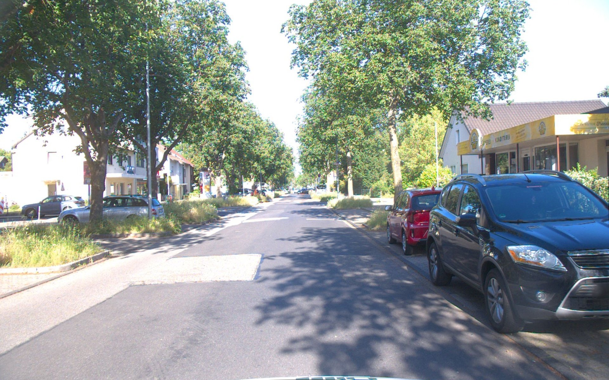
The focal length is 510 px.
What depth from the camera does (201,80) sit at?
25975mm

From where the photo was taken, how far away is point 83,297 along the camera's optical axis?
303 inches

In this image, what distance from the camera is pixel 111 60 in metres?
18.0

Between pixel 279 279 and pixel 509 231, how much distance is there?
13.8 ft

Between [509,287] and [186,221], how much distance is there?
21856 millimetres

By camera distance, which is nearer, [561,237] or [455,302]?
[561,237]

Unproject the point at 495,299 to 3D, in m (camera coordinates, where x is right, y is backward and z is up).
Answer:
(2.10, -5.78, -1.21)

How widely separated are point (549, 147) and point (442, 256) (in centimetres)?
1942

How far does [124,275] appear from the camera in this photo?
31.9 feet

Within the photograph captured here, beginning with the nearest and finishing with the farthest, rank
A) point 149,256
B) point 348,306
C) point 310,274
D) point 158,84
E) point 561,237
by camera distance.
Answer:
1. point 561,237
2. point 348,306
3. point 310,274
4. point 149,256
5. point 158,84

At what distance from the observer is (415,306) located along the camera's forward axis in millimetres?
6745

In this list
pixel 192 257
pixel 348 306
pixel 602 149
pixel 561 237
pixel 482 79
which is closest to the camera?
pixel 561 237

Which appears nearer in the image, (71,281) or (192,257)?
(71,281)

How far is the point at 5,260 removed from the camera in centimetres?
1119

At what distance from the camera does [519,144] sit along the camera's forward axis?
78.6 ft

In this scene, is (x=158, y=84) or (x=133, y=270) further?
(x=158, y=84)

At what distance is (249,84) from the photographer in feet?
83.9

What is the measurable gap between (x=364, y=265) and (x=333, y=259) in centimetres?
100

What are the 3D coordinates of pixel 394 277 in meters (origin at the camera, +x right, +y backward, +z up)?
(1.48, -8.88, -1.50)

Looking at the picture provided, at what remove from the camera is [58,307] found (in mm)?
7115

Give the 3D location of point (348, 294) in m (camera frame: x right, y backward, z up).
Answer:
(0.58, -7.55, -1.51)

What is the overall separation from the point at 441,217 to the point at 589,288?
339 centimetres

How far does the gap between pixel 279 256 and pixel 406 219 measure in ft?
10.0
